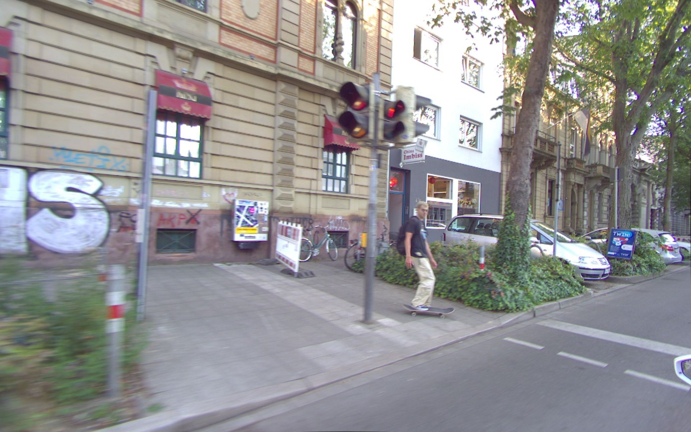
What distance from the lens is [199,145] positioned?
29.0 ft

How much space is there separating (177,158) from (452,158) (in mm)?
11452

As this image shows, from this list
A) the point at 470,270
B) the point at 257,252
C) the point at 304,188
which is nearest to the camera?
the point at 470,270

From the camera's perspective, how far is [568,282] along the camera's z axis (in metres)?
7.68

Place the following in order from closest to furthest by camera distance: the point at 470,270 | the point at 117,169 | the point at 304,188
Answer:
the point at 470,270
the point at 117,169
the point at 304,188

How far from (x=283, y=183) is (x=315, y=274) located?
326 centimetres

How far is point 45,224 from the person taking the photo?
22.6 feet

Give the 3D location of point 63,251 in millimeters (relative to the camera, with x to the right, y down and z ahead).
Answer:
(-5704, 626, 7109)

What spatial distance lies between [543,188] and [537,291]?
17.8 metres

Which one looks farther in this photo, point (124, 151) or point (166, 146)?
point (166, 146)

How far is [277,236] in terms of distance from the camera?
953 cm

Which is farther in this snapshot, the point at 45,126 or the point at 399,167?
the point at 399,167

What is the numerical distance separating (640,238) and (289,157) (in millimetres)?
11729

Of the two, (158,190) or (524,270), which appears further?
(158,190)

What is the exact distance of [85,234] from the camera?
7.30m

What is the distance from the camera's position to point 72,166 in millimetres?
7150

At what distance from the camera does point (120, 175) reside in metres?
7.74

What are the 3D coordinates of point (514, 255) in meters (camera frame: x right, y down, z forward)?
(3.28, 0.70, 7.00)

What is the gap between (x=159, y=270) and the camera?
7397 millimetres

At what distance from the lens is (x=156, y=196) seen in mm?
8141

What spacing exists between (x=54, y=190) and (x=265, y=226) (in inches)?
180

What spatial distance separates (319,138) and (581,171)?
72.7 ft

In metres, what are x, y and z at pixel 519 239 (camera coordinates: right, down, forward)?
(3.39, 0.40, 7.00)
